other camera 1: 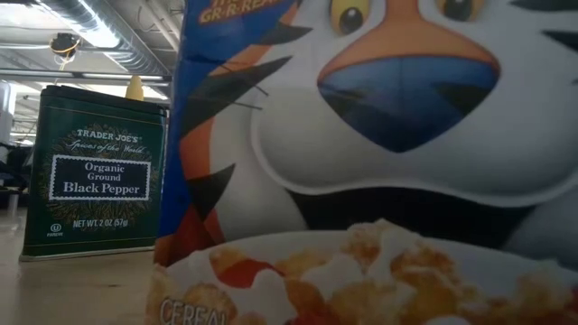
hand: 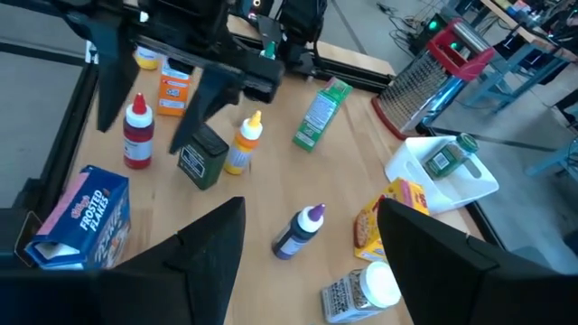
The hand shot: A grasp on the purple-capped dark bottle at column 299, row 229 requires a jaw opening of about 3.0cm.
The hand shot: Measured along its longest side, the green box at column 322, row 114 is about 13.4cm.
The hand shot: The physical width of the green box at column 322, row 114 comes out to 4.1cm.
